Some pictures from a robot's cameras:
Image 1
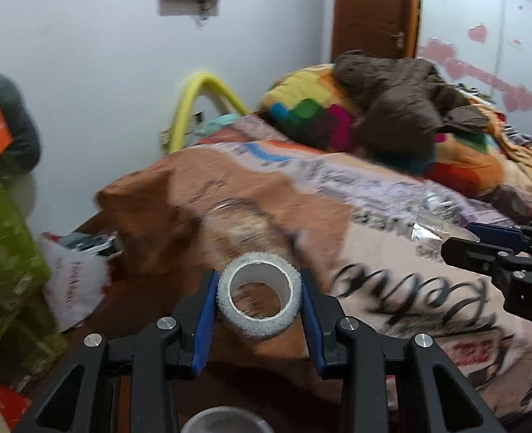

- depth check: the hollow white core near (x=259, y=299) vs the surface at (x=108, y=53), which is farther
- The surface at (x=108, y=53).
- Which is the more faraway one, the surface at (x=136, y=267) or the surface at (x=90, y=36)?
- The surface at (x=90, y=36).
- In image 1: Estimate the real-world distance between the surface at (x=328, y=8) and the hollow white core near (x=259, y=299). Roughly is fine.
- 310 centimeters.
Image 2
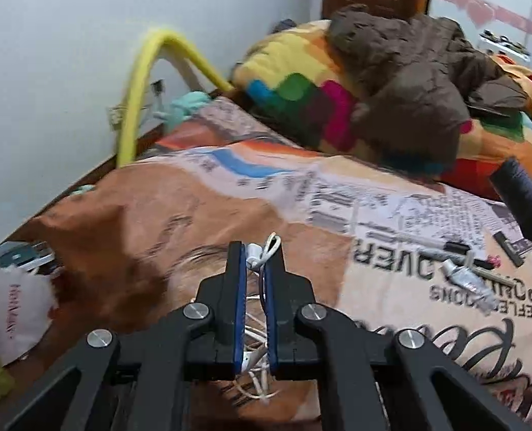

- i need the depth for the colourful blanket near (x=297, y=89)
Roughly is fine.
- 72 centimeters.
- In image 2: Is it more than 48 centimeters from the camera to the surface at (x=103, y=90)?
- Yes.
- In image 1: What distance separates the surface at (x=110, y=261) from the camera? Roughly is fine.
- 78 centimeters.
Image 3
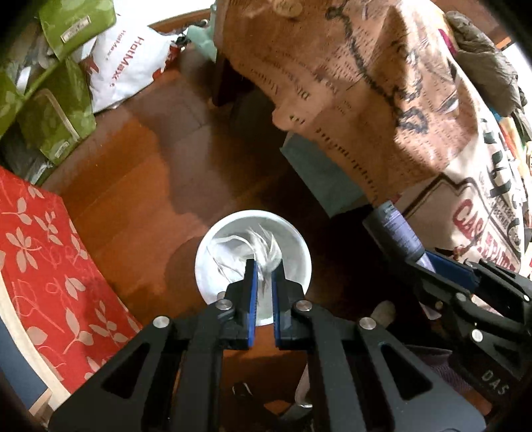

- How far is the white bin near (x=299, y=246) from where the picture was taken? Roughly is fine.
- 33 centimeters.
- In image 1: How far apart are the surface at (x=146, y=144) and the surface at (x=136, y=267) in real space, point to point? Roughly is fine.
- 82 centimeters.
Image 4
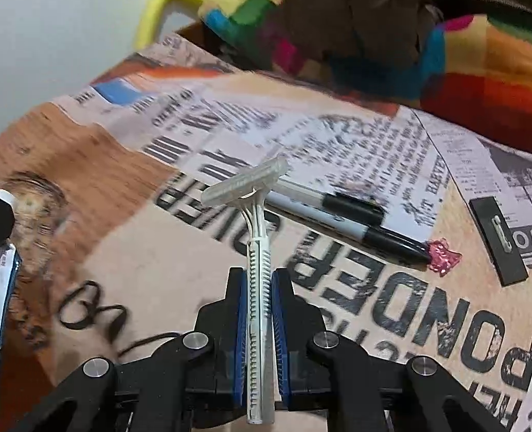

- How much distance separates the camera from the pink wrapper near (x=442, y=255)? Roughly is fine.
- 19 centimeters.
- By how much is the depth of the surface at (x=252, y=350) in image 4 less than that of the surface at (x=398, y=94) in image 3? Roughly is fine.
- 5 centimeters.
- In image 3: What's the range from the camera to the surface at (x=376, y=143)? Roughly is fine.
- 21 centimeters.
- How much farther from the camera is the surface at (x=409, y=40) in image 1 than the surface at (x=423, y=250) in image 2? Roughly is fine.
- 106 centimeters.
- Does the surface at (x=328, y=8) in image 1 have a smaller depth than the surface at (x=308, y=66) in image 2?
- No.
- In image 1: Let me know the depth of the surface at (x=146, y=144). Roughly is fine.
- 107 centimeters.
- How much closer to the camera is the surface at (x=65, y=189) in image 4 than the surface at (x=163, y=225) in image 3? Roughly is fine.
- 14 centimeters.
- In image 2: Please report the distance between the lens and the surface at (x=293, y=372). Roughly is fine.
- 7 centimeters.
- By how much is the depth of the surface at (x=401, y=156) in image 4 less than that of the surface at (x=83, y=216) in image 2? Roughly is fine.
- 12 centimeters.
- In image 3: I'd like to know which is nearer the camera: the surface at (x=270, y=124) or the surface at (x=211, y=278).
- The surface at (x=211, y=278).
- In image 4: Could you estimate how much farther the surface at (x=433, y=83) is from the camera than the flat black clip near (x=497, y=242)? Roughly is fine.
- 15 centimeters.
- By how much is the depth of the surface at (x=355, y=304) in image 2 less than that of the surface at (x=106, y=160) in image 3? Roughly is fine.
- 7 centimeters.
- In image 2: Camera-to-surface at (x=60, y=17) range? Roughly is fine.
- 67 centimeters.
